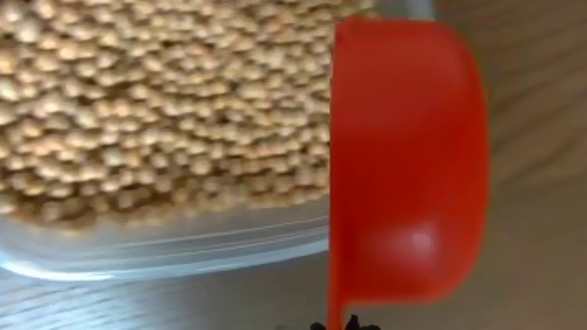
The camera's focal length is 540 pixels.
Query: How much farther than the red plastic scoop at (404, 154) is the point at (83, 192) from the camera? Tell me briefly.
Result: 0.093 m.
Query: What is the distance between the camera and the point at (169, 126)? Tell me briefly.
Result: The point at (169, 126) sits about 0.190 m away.
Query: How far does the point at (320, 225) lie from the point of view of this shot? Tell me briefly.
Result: 0.201 m, roughly.
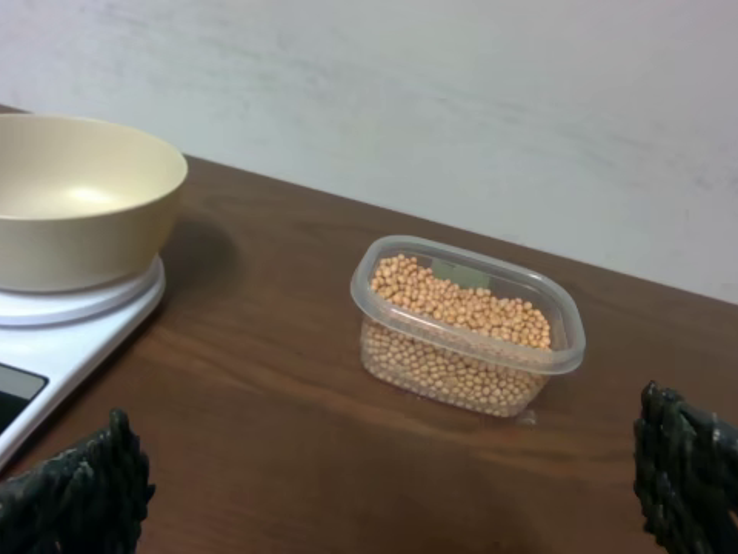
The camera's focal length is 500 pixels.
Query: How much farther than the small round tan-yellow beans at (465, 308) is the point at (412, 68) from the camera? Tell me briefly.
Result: 0.162 m.
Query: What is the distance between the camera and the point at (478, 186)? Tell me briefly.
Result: The point at (478, 186) sits about 0.583 m away.
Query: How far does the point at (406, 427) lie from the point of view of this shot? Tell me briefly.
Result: 0.327 m, roughly.
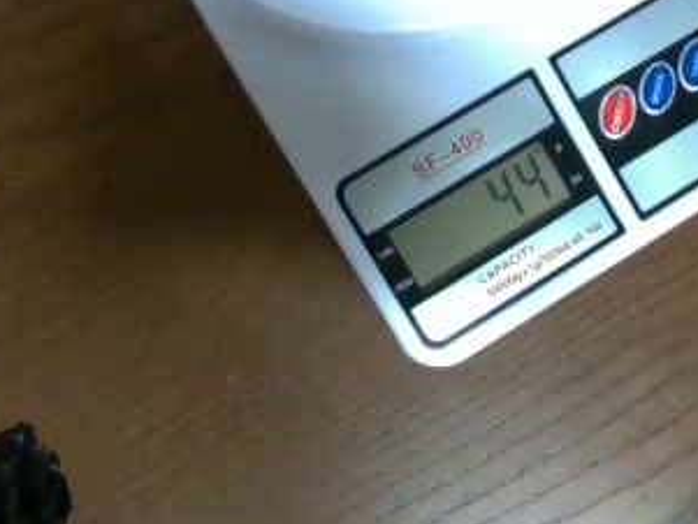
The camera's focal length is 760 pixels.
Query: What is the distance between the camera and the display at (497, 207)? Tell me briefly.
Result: The display at (497, 207) sits about 0.212 m away.
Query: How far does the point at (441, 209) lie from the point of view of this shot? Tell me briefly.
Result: 0.212 m, roughly.
